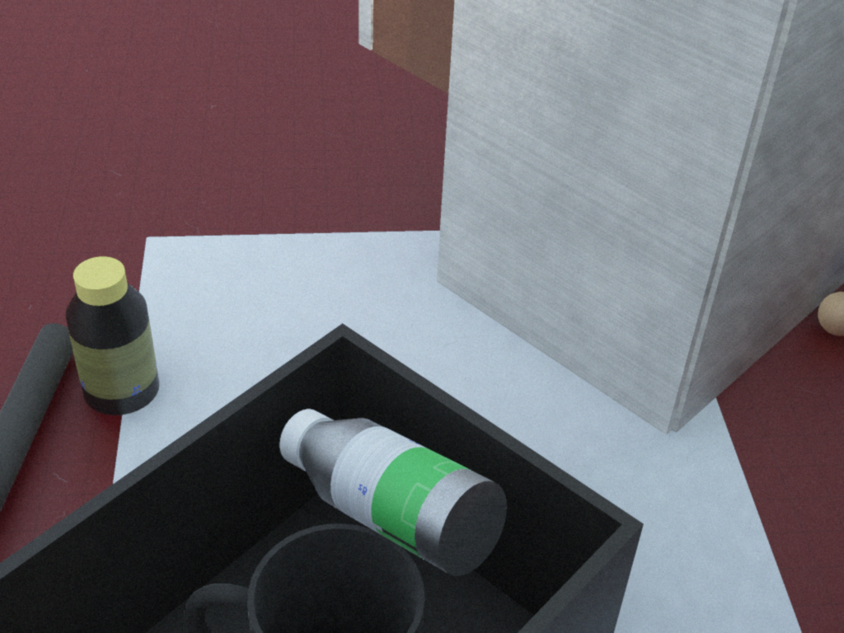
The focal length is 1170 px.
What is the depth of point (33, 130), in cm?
98.4
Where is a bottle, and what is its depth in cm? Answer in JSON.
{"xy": [111, 339], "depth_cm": 70.9}
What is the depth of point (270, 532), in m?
0.688
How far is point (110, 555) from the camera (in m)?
0.576
